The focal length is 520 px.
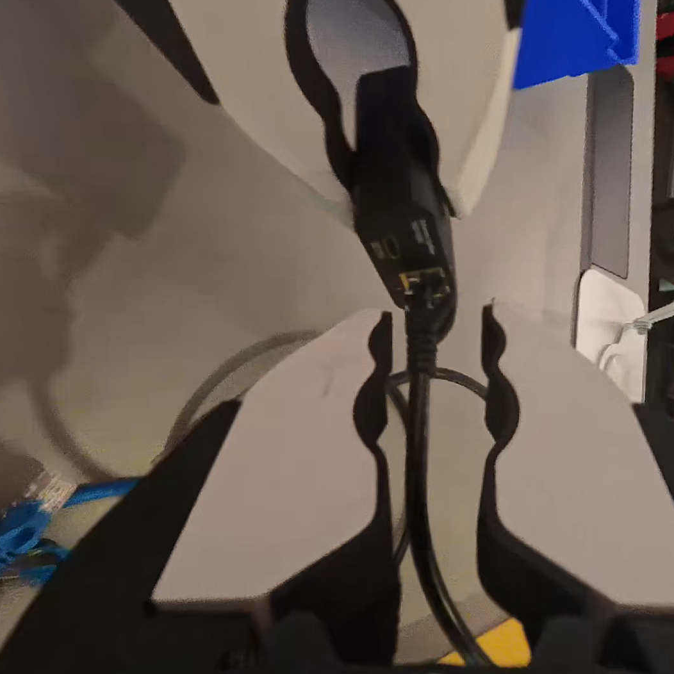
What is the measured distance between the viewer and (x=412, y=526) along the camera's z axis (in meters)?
0.124

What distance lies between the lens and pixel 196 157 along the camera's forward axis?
0.274m

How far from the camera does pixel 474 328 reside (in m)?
0.392

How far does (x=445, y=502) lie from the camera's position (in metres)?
0.367

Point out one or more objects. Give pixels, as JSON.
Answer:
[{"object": "black ethernet cord", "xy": [419, 455]}]

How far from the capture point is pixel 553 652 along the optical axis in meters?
0.052

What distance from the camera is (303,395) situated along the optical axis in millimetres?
98

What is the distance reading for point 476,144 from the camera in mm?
129

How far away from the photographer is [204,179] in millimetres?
276
